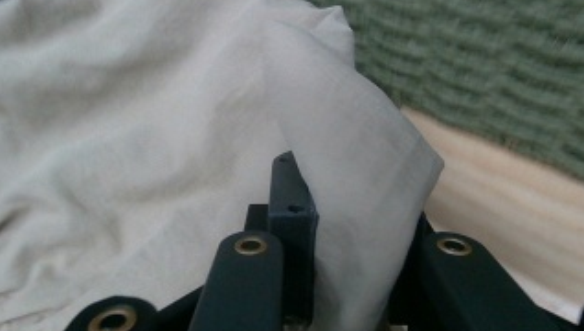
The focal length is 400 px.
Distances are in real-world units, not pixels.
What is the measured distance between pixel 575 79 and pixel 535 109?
18 mm

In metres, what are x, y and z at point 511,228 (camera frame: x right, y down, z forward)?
(0.083, 0.024, 0.151)

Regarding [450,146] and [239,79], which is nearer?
[239,79]

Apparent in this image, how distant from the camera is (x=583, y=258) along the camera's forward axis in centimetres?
14.2

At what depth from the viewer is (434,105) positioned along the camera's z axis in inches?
6.87

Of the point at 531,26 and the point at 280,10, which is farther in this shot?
the point at 280,10

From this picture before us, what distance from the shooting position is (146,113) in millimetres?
159

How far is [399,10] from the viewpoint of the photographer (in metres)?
0.150

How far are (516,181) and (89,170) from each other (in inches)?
6.59

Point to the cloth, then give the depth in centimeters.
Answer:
[101,113], 16.1 centimeters

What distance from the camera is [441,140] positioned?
176 mm

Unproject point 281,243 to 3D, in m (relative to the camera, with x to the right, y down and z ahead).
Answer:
(-0.002, 0.015, 0.078)

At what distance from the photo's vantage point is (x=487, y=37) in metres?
0.136

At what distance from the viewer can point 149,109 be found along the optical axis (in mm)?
159

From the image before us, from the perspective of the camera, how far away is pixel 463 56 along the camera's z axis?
14.7cm

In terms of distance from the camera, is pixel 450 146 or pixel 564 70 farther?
pixel 450 146

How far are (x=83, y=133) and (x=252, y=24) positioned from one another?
81 millimetres

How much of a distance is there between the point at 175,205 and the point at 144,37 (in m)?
0.067
